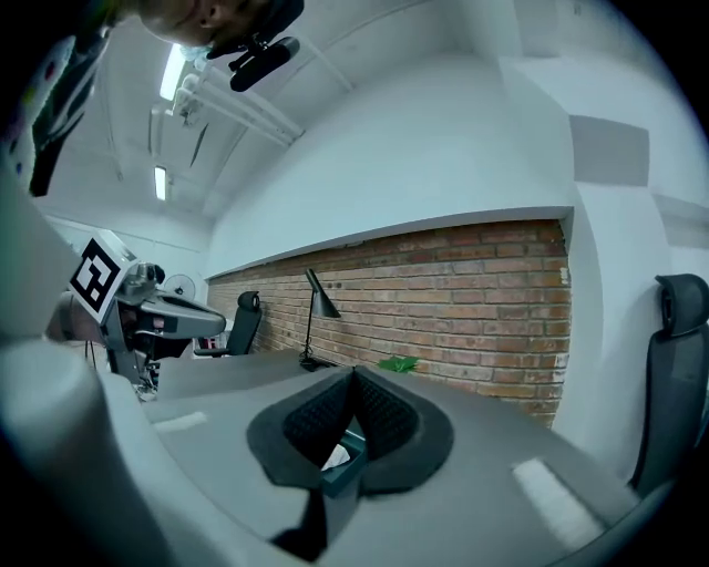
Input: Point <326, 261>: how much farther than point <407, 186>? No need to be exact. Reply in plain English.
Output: Close to 0.41 m.
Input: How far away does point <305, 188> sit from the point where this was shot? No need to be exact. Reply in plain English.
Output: It's 1.11 m away.
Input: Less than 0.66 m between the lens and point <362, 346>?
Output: no
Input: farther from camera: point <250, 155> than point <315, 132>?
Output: yes
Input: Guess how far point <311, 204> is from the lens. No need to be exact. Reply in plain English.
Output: Point <311, 204> sits about 1.03 m away.
